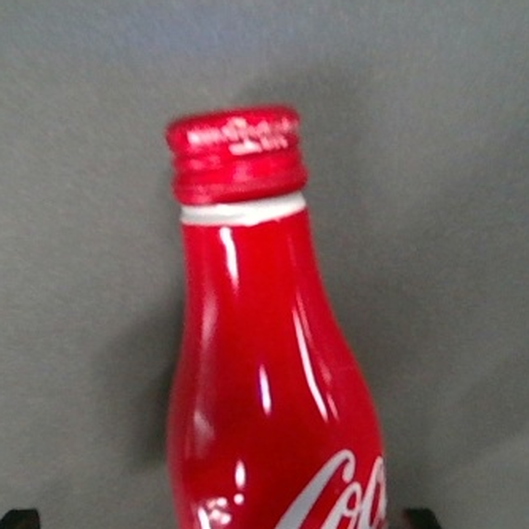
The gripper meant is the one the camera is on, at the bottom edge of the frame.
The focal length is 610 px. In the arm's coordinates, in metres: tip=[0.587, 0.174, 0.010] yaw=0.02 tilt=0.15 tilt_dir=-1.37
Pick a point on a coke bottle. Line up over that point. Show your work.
Coke bottle: pixel (274, 445)
Spot straight below the gripper: (214, 520)
Gap right in the image ≈ 0.014 m
Gap up in the image ≈ 0.033 m
Image right, in the arm's axes = (cos(yaw), sin(yaw)) = (cos(0.02), sin(0.02)) = (1.000, 0.020)
Image up, in the arm's axes = (-sin(yaw), cos(yaw)) = (-0.020, 1.000)
Move = gap right × image right + gap up × image up = 0.014 × (1.000, 0.020) + 0.033 × (-0.020, 1.000) = (0.013, 0.033) m
New position = tip + move = (0.587, 0.174) + (0.013, 0.033) = (0.600, 0.207) m
Distance to move = √(0.013² + 0.033²) = 0.035 m
Lined up before moving (within 0.02 m)? 0.035 ≥ 0.02, so no
